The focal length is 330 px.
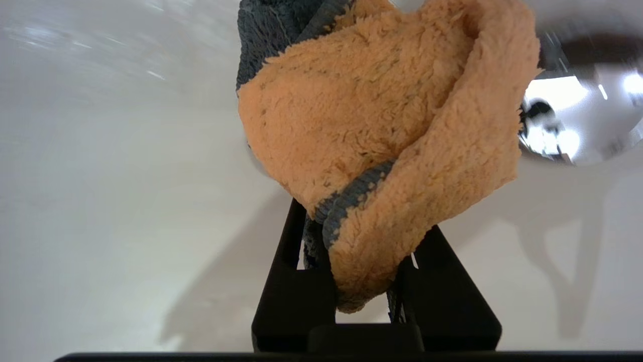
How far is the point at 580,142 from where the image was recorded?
0.172m

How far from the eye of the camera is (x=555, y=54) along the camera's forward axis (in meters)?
0.159

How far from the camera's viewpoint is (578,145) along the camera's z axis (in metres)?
0.172

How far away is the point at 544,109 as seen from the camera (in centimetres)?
16.7

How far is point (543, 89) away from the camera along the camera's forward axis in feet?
0.535

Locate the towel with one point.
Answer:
(381,130)
